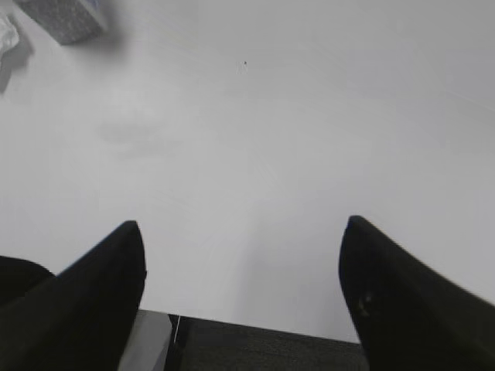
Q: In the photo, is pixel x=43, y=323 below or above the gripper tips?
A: below
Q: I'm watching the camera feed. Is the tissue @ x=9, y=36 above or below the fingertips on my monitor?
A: above
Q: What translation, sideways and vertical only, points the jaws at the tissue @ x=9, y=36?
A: 18 cm left; 5 cm up
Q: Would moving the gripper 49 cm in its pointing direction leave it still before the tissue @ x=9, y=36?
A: no
